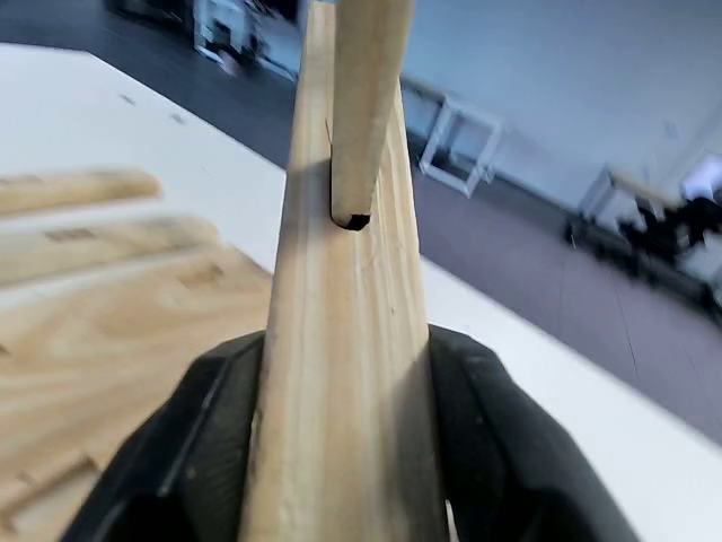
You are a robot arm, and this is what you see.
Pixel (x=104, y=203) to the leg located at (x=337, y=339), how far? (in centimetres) 34.8 cm
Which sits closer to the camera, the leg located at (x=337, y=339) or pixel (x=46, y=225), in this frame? the leg located at (x=337, y=339)
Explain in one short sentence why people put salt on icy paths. Salt lowers the freezing point of water, which helps the ice melt.
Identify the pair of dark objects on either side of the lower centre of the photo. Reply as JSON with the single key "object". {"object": "gripper fingers"}
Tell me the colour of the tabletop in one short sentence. The tabletop is white.
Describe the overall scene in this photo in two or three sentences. A light wooden piece is held upright between two dark gripper fingers, with another wooden part meeting it at a slot near the top. More wooden pieces lie on a white tabletop to the left. The blurry background shows a room with a grey floor, pale walls and some white-framed furniture or equipment.
